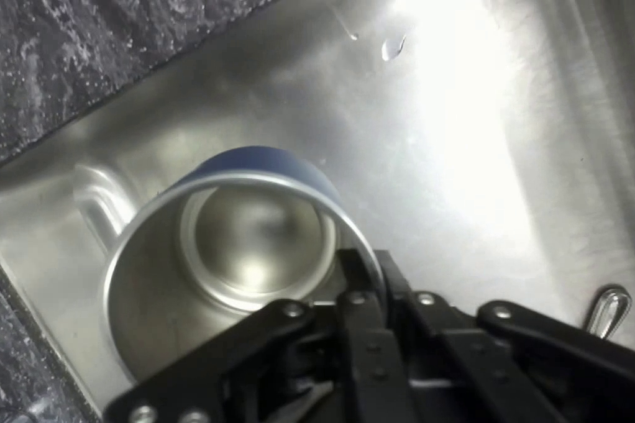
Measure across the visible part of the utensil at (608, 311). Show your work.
Real size ≈ 2.5 cm
Endpoints: (593, 303), (623, 319)
Size in the image = √((623 − 593)² + (319 − 303)²) = 34 px
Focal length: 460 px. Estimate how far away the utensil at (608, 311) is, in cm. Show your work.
Distance from the camera = focal length × real size ÷ size in the image = 460 × 2.5 ÷ 34 = 33.8 cm
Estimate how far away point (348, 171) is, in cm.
36.2
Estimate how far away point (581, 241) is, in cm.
34.8
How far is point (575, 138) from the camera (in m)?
0.329
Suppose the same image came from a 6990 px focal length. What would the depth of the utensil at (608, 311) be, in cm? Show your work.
Distance from the camera = focal length × real size ÷ size in the image = 6990 × 2.5 ÷ 34 = 514.0 cm
